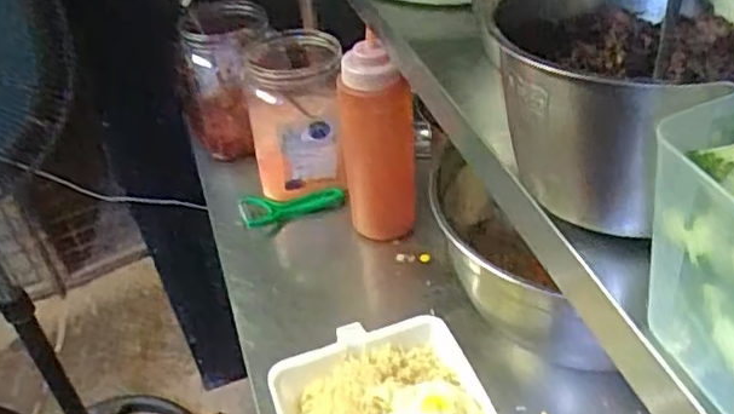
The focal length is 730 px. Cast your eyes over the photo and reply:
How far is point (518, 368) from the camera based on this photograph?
72.0 cm

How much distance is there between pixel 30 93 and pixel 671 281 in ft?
3.334

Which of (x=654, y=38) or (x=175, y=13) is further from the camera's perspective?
(x=175, y=13)

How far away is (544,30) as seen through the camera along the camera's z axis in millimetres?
462

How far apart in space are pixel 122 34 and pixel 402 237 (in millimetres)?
465

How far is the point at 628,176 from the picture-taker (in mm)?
355

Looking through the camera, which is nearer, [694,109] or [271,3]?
[694,109]

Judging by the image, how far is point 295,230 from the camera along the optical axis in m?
0.886

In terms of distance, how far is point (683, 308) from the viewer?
0.318m

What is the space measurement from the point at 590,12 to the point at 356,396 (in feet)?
1.246

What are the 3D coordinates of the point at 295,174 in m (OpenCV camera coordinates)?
(-0.086, -0.038, 0.895)

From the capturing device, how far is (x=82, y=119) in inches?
44.05

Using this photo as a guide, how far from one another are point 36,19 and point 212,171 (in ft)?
1.055

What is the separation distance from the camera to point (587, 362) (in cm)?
63.6

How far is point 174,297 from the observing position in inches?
52.18

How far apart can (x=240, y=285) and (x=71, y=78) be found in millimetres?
471

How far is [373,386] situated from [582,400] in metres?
0.199

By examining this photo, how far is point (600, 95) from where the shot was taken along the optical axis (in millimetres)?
325

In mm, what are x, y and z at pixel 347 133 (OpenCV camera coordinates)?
(-20, -79, 797)

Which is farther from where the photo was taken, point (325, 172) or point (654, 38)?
point (325, 172)

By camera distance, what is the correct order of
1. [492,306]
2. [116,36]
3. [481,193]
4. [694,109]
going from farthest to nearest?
[116,36] → [481,193] → [492,306] → [694,109]

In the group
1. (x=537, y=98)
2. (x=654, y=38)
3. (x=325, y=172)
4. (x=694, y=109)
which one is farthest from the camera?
(x=325, y=172)

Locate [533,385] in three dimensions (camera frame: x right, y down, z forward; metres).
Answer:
(0.164, 0.175, 0.710)
